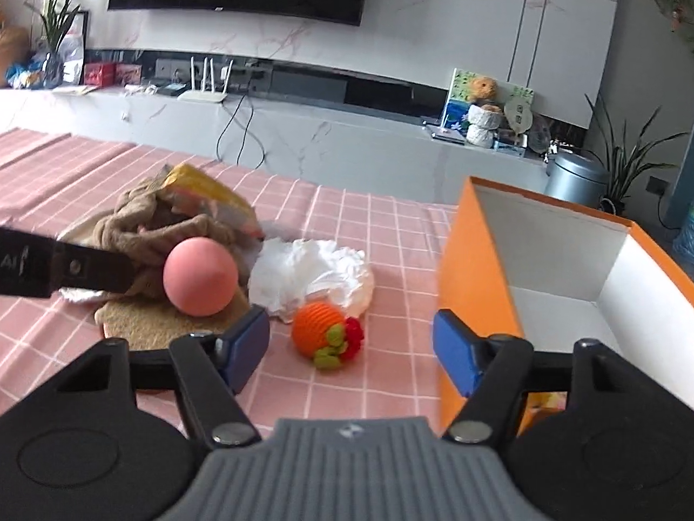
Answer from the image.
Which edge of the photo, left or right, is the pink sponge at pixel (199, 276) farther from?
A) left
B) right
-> B
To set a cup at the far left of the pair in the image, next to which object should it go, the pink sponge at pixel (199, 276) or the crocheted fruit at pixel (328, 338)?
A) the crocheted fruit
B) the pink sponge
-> B
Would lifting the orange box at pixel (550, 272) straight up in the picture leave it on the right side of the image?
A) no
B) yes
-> B
